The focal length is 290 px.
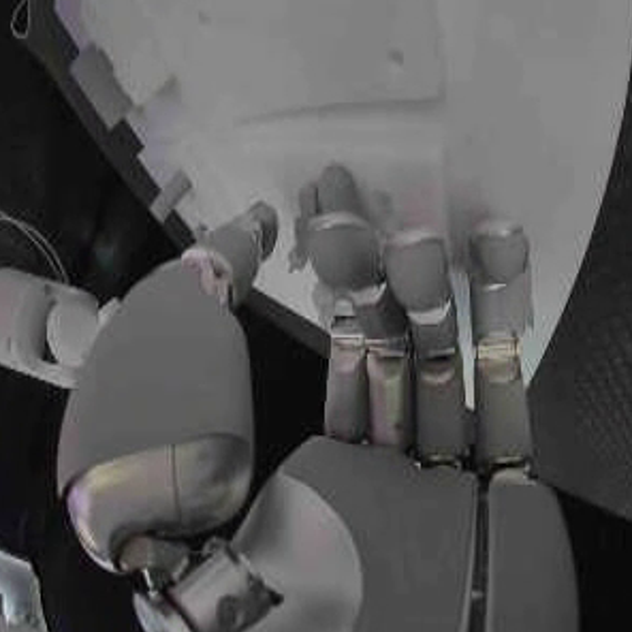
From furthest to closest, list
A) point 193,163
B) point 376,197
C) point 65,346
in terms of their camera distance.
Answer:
point 65,346 > point 193,163 > point 376,197

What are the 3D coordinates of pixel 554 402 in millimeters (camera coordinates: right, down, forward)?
(160, 52, 158)

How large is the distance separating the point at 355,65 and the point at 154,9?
0.381 ft

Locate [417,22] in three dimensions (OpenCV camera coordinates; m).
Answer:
(0.025, -0.058, 0.055)

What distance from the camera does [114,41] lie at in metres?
0.135

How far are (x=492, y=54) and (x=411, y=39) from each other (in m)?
0.022

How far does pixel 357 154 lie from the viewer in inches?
4.01

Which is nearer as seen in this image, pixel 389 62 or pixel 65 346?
pixel 389 62

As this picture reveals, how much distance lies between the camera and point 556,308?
100 mm

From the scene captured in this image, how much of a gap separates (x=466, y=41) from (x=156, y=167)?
301mm

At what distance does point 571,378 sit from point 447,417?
113mm

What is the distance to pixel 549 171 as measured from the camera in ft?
0.219

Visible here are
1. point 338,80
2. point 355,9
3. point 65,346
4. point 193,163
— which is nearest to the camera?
point 355,9

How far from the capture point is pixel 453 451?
0.087 m

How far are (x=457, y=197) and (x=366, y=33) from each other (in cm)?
5.8

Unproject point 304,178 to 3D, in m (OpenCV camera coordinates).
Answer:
(-0.006, -0.053, 0.135)

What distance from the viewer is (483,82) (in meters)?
0.062

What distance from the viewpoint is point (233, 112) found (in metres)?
0.127

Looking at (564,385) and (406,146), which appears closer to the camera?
(406,146)

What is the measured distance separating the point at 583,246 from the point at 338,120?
0.099 meters

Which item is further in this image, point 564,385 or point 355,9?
point 564,385

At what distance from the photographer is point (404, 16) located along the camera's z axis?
5.6 centimetres

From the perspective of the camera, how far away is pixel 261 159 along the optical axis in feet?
0.489
